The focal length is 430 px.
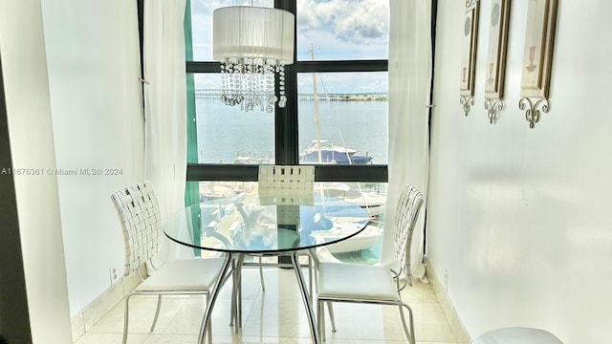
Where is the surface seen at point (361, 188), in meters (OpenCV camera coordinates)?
(0.45, 0.14, 3.47)

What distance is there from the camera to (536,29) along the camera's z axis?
1504mm

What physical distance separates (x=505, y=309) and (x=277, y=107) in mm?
2217

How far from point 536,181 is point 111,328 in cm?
253

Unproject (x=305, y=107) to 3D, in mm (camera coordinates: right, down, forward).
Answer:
(-4, -515, 3416)

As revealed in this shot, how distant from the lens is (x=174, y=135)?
10.8 feet

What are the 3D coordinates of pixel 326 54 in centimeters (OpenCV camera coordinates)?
(16, -92, 335)

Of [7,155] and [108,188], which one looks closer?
[7,155]

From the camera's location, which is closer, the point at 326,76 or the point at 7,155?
the point at 7,155

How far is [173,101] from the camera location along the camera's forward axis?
3258mm

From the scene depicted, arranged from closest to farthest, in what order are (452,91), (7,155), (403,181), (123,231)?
(7,155) < (123,231) < (452,91) < (403,181)

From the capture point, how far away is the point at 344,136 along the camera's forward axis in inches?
135

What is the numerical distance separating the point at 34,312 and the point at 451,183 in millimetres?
2247

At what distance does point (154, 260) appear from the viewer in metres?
3.42

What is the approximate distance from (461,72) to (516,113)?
2.70ft

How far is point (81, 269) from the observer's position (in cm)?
260

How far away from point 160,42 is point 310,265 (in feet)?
6.41

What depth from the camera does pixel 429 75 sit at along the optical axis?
3109 millimetres

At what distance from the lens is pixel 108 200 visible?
291 centimetres

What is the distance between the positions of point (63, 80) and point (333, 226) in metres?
1.73

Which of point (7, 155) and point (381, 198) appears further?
point (381, 198)

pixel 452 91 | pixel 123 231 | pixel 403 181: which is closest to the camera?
pixel 123 231

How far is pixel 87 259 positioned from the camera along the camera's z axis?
266 centimetres
